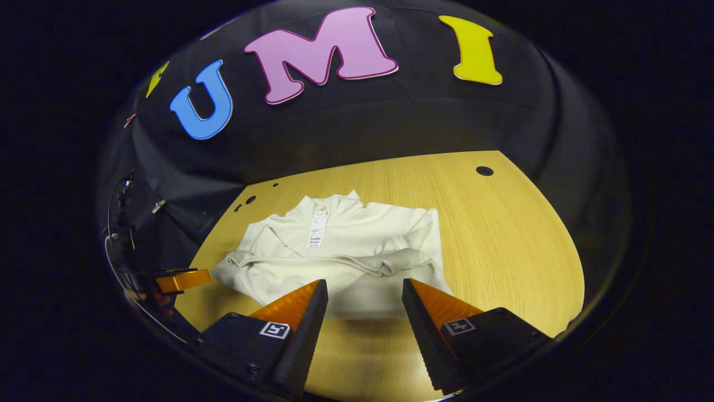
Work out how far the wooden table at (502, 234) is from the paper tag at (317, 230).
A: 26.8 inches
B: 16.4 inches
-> B
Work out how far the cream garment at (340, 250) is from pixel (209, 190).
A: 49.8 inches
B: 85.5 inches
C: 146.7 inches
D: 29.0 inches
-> D
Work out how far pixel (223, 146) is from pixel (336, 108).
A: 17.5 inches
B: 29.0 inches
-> A
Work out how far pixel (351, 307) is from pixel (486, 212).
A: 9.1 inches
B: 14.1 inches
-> B
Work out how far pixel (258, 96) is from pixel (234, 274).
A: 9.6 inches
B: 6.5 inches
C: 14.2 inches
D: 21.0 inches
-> D
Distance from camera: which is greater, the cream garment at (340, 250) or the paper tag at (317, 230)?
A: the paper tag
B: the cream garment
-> A
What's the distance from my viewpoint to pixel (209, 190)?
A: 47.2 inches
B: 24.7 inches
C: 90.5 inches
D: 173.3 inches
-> B
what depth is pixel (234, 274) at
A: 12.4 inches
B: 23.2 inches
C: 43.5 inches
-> A
